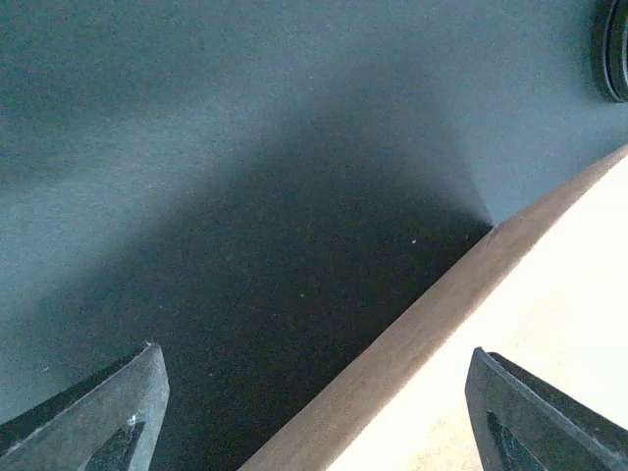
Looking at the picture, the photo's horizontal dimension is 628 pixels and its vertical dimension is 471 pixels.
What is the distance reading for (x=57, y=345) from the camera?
149mm

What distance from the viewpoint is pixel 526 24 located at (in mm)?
237

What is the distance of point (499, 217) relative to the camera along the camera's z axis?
0.863 feet

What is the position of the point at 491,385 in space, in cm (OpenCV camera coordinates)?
(3.8, 3.2, 8.2)

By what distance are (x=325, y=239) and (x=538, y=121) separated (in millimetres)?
181

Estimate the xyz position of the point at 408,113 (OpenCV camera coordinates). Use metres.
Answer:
(0.051, -0.068, 0.207)

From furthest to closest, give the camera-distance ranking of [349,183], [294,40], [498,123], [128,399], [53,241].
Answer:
[498,123] > [349,183] > [294,40] > [53,241] > [128,399]

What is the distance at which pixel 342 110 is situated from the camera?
0.188 m

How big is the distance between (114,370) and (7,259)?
0.302ft

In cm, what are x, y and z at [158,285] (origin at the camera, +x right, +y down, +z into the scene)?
(-6.6, 2.0, 16.3)

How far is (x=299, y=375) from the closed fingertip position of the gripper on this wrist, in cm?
12.1

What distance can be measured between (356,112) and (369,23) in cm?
4.2

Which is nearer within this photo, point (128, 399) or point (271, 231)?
point (128, 399)

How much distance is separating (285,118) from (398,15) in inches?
3.23

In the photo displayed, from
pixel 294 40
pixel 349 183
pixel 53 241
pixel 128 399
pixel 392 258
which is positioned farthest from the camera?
pixel 392 258

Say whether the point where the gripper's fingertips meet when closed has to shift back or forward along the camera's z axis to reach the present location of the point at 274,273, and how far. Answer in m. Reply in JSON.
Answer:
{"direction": "forward", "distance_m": 0.093}

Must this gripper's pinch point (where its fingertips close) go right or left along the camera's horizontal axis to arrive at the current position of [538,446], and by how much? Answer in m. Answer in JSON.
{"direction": "right", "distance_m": 0.038}

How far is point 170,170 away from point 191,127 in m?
0.020

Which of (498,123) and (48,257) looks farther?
(498,123)

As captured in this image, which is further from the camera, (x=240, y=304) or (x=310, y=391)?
(x=310, y=391)

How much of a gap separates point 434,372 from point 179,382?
0.397ft

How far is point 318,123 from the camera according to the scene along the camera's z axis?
18.3cm

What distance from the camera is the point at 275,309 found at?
193mm

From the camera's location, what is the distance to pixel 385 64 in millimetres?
194

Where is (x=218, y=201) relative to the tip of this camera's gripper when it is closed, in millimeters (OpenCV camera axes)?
(-43, -49, 72)

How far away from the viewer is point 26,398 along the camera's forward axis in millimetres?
148

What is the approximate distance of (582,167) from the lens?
0.986ft
